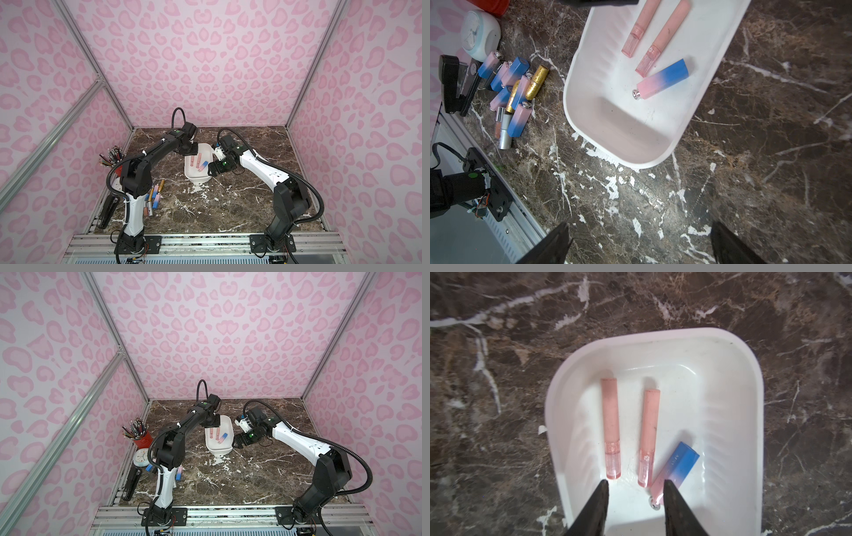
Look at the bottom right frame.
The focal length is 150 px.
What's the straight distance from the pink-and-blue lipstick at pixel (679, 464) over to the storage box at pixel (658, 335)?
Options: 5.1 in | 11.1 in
5.1 in

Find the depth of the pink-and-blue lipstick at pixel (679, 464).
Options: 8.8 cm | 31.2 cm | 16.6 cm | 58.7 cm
16.6 cm

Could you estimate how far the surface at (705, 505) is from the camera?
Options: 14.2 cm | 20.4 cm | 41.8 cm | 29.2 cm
20.4 cm

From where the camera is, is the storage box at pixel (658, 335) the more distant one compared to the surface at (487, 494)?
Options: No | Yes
No

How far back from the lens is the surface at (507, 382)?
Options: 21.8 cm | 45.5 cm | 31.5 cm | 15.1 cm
15.1 cm

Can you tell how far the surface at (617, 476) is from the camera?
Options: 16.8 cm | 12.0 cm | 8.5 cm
16.8 cm

